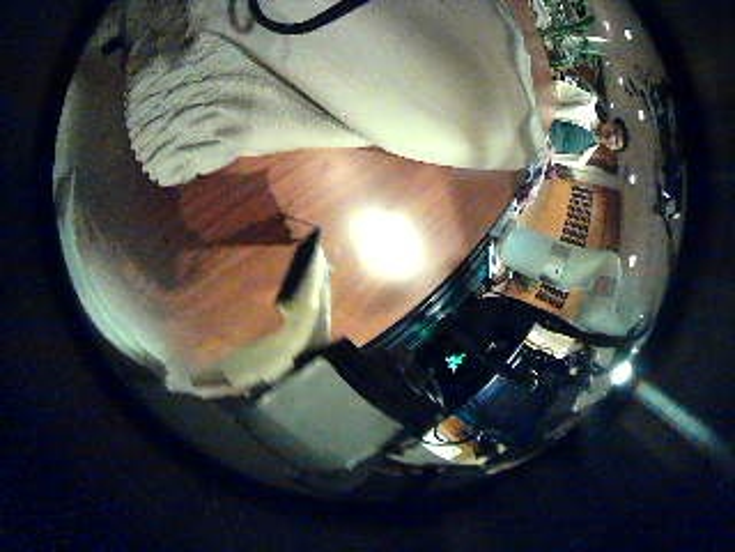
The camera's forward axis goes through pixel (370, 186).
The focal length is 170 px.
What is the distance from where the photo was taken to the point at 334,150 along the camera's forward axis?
2.98 inches

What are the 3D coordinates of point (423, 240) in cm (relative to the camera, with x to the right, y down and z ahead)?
(3.7, 3.8, 11.5)

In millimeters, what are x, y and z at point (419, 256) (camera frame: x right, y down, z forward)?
(35, 50, 116)

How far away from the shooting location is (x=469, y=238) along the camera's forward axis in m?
0.148

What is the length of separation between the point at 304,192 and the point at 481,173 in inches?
5.67

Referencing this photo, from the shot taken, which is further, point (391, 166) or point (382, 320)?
point (382, 320)

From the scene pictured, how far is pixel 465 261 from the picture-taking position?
26.5cm

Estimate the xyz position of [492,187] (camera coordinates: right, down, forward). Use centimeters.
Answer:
(12.5, 0.1, 15.5)

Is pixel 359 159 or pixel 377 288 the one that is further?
pixel 377 288

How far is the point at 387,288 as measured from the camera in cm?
10.8

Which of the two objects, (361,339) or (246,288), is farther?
(361,339)

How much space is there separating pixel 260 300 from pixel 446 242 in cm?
13.3

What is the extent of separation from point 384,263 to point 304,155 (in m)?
0.078

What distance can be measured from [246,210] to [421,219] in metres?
0.098

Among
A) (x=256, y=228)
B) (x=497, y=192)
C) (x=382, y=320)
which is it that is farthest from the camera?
(x=497, y=192)

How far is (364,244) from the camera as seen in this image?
0.302 feet

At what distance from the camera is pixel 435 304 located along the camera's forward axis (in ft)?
0.815

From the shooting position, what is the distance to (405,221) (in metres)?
0.103

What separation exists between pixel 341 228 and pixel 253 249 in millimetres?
42

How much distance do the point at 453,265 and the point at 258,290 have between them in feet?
0.511

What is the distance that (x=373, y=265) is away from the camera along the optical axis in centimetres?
9.8

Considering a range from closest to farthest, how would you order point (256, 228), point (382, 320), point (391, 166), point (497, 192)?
point (256, 228) < point (391, 166) < point (382, 320) < point (497, 192)

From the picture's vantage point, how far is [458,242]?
13.9 centimetres
